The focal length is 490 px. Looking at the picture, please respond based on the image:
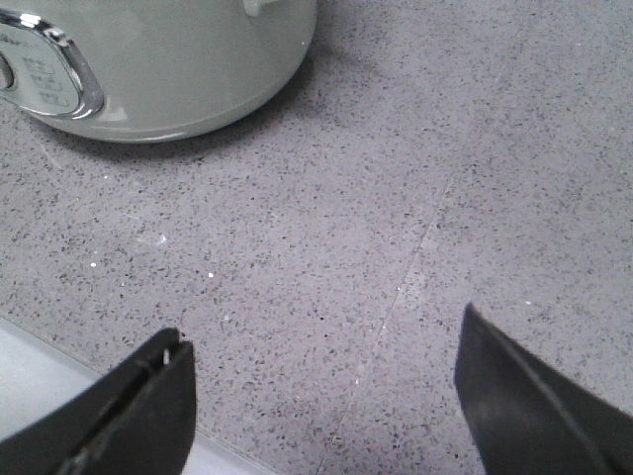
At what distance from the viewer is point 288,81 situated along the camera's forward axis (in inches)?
14.14

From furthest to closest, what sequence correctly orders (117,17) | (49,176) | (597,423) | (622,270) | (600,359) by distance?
(49,176)
(622,270)
(600,359)
(117,17)
(597,423)

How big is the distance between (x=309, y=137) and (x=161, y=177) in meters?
0.11

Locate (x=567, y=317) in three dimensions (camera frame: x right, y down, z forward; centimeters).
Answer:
(15.2, 5.5, 29.4)

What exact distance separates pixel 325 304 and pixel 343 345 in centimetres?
2.7

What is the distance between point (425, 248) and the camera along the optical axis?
0.32m

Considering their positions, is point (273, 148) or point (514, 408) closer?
point (514, 408)

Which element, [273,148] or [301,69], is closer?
[273,148]

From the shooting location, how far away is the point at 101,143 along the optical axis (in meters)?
0.35

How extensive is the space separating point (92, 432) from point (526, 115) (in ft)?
1.25

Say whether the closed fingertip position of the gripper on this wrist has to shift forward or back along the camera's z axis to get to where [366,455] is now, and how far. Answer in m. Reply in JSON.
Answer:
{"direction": "forward", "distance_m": 0.137}

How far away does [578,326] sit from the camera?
0.29 m

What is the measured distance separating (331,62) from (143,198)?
0.19 meters

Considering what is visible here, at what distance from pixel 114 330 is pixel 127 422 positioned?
0.729ft

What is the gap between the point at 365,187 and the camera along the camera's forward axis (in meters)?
0.34

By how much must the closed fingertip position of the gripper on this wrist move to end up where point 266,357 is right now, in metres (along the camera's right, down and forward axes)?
(-0.030, 0.043, 0.162)

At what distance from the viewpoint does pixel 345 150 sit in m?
0.35

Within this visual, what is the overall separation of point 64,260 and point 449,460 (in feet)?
0.83

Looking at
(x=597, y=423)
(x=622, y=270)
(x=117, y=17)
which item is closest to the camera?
(x=597, y=423)

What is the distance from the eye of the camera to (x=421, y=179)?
344 mm

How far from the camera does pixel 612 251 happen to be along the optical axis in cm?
31.7

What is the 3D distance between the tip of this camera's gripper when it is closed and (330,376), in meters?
0.17

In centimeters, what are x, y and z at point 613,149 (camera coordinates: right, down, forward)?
(22.0, -5.6, 36.1)

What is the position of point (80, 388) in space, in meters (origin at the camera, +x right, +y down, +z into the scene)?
(-0.126, 0.088, 0.267)

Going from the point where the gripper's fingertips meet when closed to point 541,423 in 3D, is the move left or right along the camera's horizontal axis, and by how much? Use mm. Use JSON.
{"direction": "right", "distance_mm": 33}

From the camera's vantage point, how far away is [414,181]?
1.124 feet
